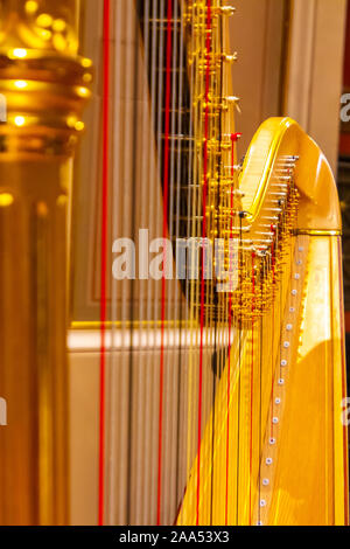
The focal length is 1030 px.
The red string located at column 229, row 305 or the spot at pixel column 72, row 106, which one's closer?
the spot at pixel column 72, row 106
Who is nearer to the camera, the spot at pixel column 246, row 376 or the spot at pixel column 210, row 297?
the spot at pixel column 210, row 297
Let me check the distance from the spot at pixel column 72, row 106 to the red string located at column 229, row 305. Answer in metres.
0.66 m
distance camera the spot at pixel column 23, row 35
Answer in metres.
0.68 m
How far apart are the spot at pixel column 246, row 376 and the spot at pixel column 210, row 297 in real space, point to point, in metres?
0.25 m
